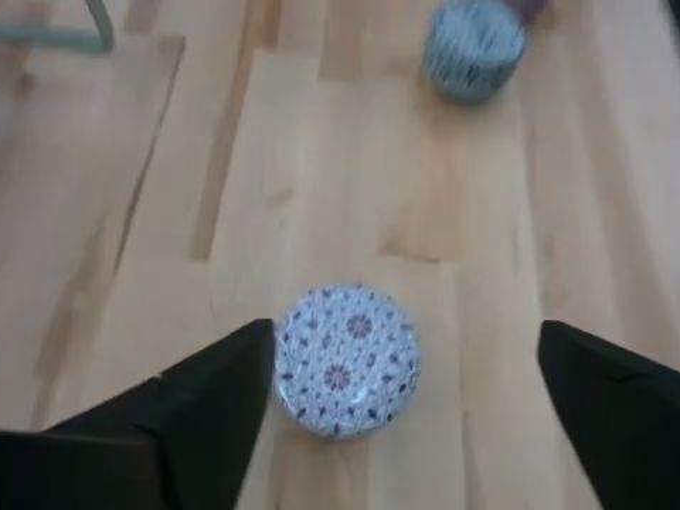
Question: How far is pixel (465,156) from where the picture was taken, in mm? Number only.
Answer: 309

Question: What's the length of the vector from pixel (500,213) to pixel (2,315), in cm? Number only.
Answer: 28.4

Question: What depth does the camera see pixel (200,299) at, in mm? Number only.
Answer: 249

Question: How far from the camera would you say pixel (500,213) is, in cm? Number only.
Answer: 29.2

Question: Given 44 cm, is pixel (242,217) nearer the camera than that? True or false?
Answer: True.

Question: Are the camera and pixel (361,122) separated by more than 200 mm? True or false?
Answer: True.

